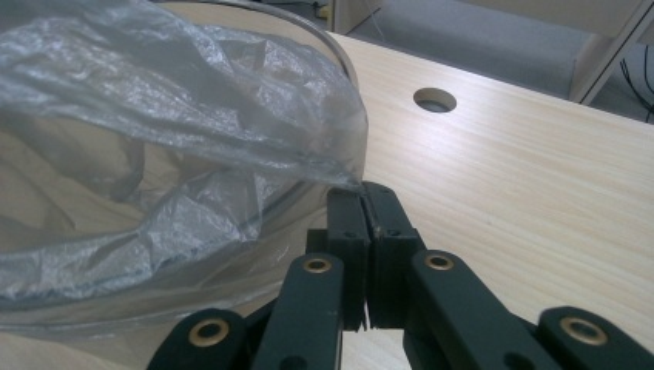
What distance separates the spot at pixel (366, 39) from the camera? 72.6 in
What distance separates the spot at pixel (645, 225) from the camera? 11.1 in
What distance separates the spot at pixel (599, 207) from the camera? 11.6 in
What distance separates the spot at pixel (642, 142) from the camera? 13.9 in
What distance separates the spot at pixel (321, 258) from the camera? 2.8 in
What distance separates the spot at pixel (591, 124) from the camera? 14.7 in
